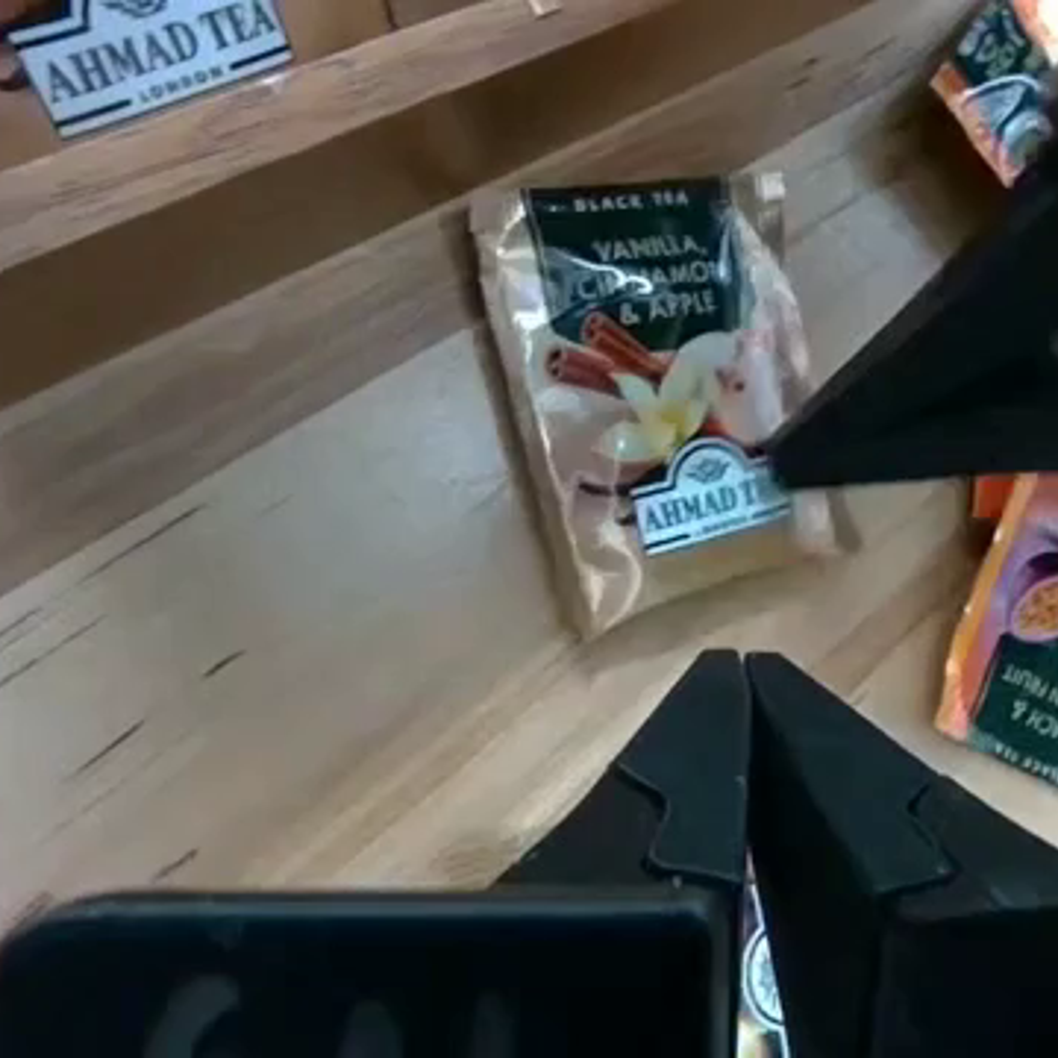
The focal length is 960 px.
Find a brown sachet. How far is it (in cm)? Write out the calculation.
Position in the image: (639, 292)
Edges: (624, 187), (692, 590)
Apparent size = sqrt((692 - 624)**2 + (590 - 187)**2) = 409 px
True size ~ 7.4 cm
Distance = focal length * true size / apparent size = 960 * 7.4 / 409 = 17.4 cm
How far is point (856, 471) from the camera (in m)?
0.167
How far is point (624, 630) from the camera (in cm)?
16.9
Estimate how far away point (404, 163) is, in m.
0.127
